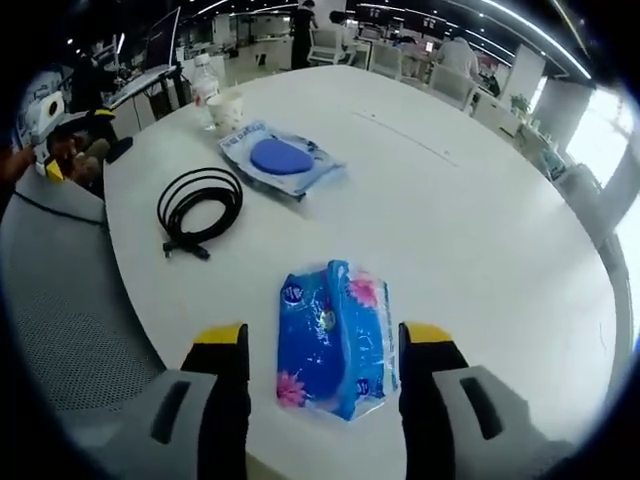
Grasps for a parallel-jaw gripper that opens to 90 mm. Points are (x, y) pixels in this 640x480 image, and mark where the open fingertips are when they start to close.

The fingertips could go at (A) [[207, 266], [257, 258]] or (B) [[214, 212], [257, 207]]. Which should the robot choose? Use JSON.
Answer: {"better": "B", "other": "misses"}

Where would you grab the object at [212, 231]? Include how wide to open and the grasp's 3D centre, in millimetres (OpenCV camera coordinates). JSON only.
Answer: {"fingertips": [[209, 220], [257, 213]], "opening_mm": 63, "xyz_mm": [-111, -23, 242]}

